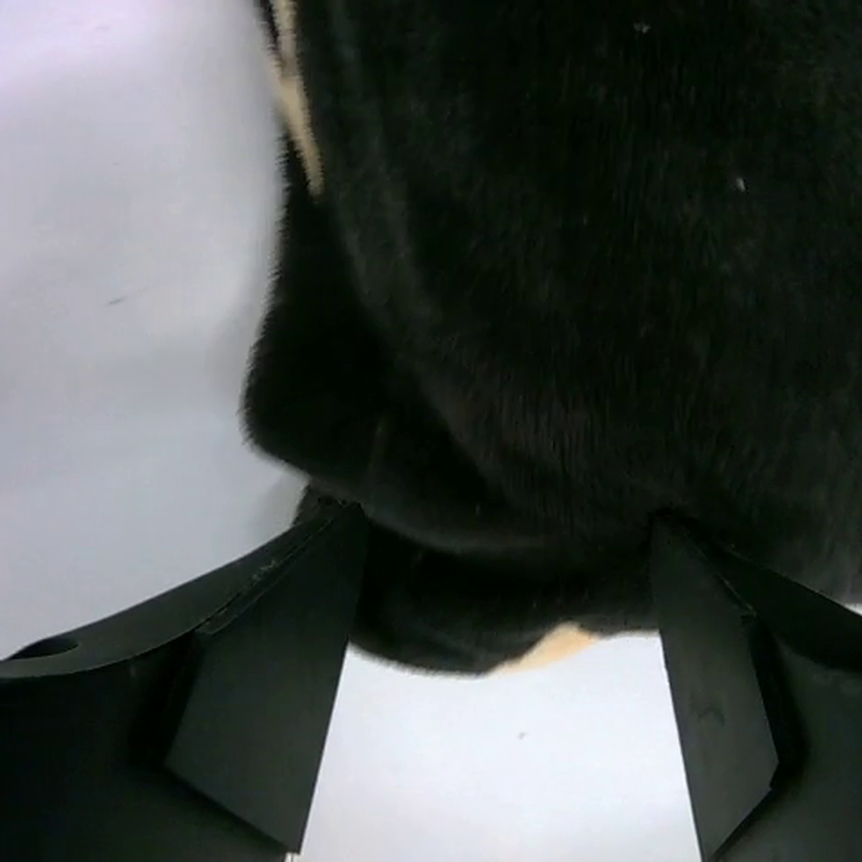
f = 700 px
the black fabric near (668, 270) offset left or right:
3 cm to the right
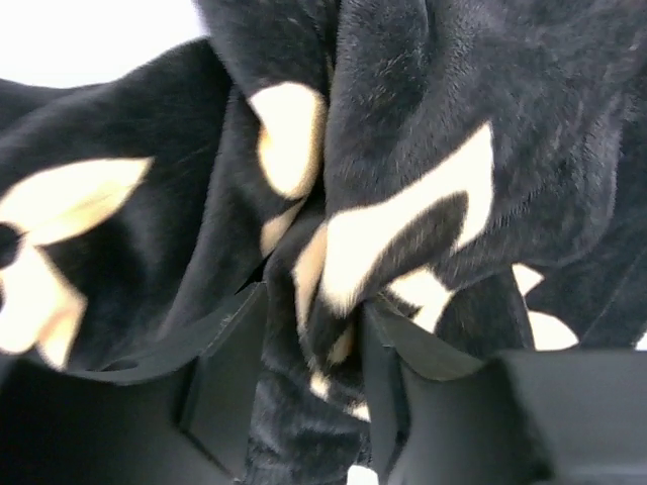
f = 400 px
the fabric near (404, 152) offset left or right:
3 cm to the right
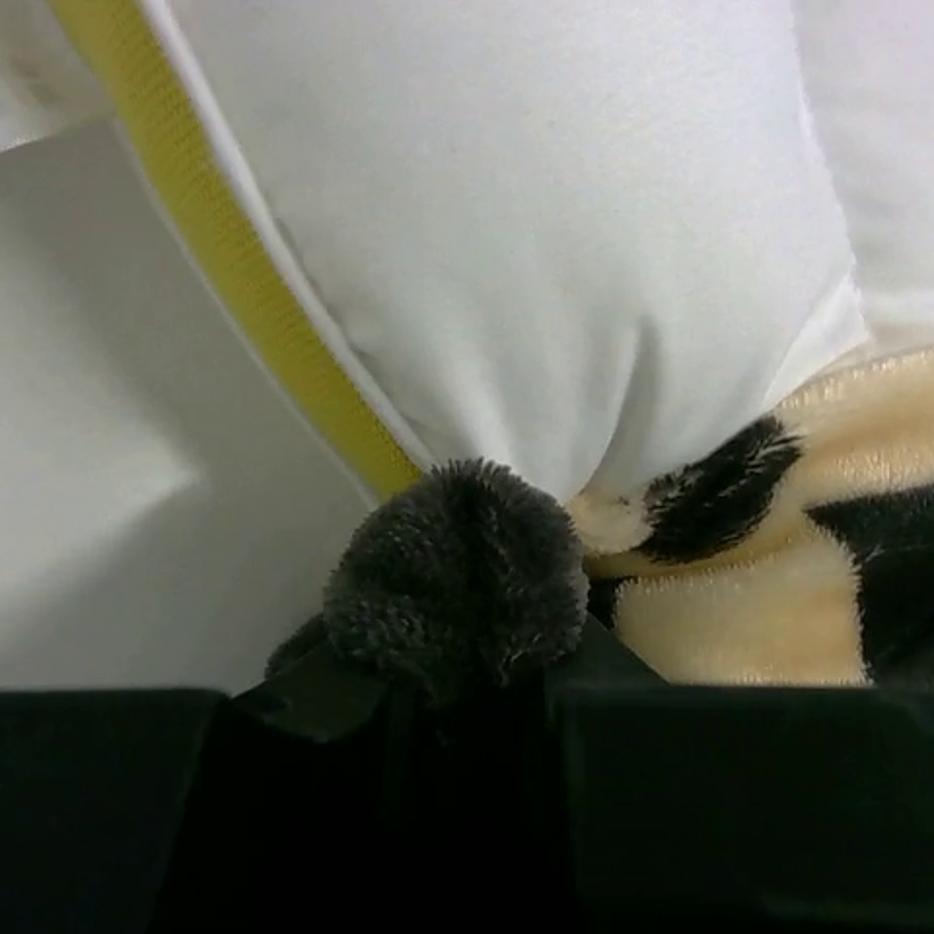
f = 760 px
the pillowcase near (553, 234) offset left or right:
1 cm to the right
